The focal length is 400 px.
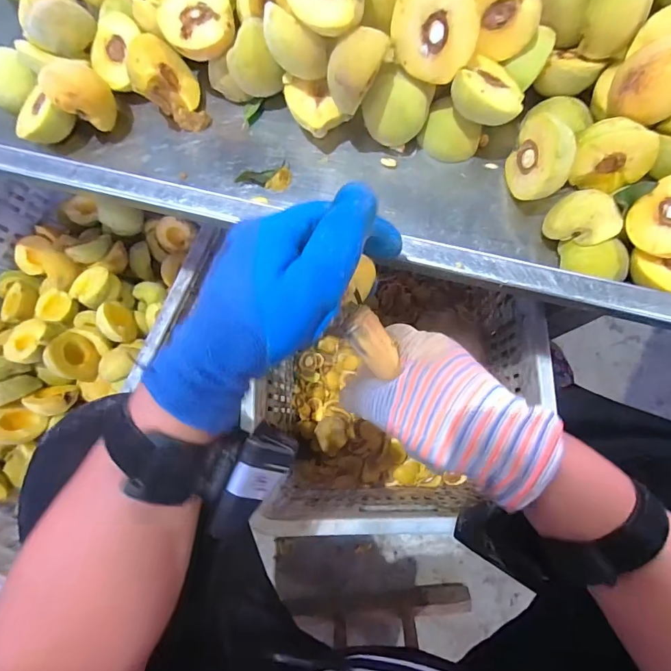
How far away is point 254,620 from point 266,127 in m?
0.429

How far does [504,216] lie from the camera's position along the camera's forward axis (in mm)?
359

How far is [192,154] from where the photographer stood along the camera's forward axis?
40.2 cm

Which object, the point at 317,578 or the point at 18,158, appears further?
the point at 317,578

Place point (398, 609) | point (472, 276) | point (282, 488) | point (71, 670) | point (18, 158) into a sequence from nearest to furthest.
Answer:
point (71, 670)
point (472, 276)
point (18, 158)
point (282, 488)
point (398, 609)

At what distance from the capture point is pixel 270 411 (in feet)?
1.797

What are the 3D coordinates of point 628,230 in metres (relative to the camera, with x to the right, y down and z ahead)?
(0.228, -0.080, 0.308)

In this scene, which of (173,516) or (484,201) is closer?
(173,516)

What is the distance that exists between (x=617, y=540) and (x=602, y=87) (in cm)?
35.3

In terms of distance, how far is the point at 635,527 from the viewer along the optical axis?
0.190 metres

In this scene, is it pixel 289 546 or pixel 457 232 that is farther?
pixel 289 546

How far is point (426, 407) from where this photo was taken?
0.712 ft

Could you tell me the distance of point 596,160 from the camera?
1.069 ft

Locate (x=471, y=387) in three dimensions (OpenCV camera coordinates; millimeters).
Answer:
(74, 29, 213)

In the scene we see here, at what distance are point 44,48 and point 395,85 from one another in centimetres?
31.8

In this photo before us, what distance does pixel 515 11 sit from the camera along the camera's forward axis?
31.8cm

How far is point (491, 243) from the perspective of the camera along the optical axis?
35.4cm

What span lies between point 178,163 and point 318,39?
0.167m

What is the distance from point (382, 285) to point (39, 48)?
516mm

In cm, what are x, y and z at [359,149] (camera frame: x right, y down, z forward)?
(2.3, -17.1, 38.7)

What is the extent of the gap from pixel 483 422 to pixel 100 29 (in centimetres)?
48.0

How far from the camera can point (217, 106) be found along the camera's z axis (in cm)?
41.4

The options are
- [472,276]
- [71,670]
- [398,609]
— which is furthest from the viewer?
[398,609]
